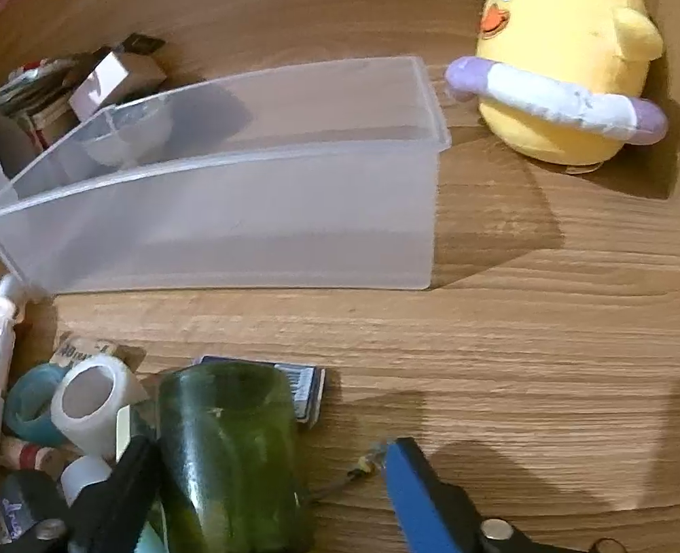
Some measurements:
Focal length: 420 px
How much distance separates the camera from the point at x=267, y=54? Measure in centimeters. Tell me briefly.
The distance between the lens and the point at x=267, y=54 is 36.6 centimeters.
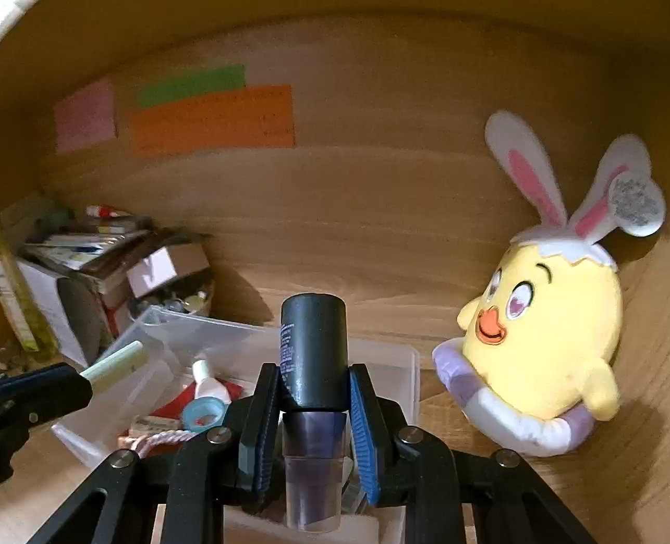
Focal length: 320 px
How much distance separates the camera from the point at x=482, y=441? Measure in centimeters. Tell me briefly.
The distance between the lens and the point at x=482, y=441 is 24.2 centimeters.
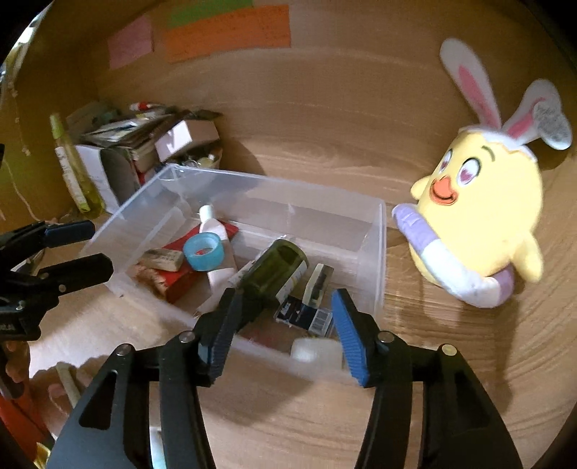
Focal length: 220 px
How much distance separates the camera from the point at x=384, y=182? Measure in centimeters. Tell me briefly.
The distance between the lens and the point at x=384, y=182 is 29.0 centimeters.
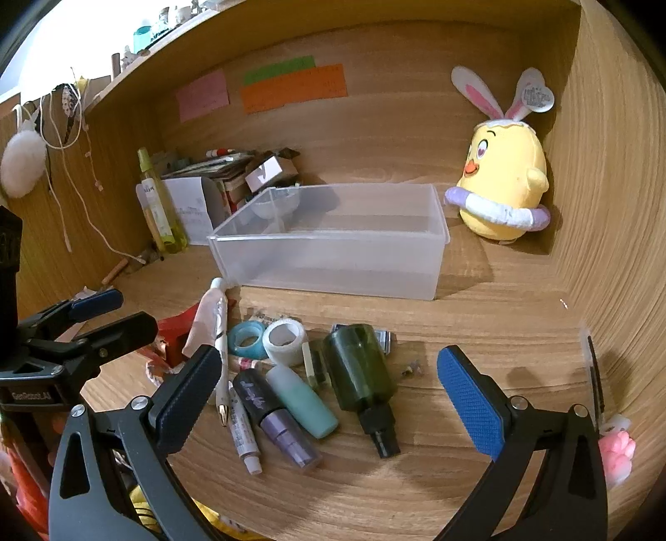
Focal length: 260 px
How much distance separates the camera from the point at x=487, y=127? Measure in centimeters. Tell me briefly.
The distance between the lens and the point at x=487, y=127 is 25.7 centimeters.
